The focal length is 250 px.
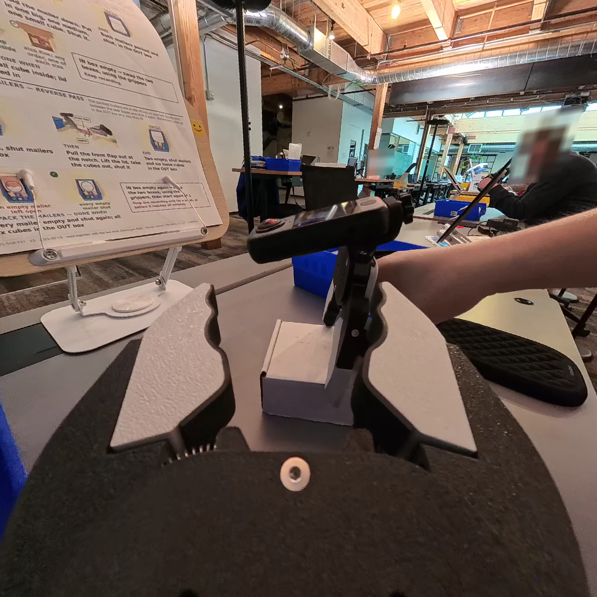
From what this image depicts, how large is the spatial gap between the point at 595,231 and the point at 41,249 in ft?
1.607

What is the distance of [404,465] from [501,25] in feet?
21.331

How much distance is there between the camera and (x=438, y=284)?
0.672ft

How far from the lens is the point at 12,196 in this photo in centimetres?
26.2

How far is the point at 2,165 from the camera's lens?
25.8cm

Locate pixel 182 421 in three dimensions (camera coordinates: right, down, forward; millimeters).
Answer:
(-29, 30, 62)

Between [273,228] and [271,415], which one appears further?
[271,415]

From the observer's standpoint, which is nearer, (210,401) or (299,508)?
(299,508)

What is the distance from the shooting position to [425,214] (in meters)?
1.888

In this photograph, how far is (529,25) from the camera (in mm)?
3631

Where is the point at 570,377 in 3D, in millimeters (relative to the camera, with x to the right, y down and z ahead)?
(343, 100, 316)

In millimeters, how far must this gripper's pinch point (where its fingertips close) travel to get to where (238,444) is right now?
97

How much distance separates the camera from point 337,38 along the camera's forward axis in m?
4.758

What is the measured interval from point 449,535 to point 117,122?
48.4 cm

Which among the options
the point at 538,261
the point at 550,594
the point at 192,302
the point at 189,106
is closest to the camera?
the point at 550,594

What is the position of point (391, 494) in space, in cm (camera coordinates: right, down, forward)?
(1.7, 3.7, 4.7)

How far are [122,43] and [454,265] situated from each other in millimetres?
512

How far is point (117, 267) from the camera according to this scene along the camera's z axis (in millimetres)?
2564

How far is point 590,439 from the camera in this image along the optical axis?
0.261 m

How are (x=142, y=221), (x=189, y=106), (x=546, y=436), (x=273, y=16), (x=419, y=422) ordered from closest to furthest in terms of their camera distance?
(x=419, y=422), (x=546, y=436), (x=142, y=221), (x=189, y=106), (x=273, y=16)

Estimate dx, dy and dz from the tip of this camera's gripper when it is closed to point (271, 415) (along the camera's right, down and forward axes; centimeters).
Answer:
(-2.8, 13.3, 12.4)

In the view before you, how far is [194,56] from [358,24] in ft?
11.427

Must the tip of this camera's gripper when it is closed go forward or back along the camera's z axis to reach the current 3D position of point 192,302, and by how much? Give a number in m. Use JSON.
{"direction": "back", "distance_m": 0.038}

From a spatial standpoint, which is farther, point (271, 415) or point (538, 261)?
point (271, 415)

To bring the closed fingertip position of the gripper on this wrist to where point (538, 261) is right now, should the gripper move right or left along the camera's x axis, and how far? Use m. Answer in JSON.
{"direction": "right", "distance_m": 0.177}

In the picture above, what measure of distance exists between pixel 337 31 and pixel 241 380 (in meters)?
6.589

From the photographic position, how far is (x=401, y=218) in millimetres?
186
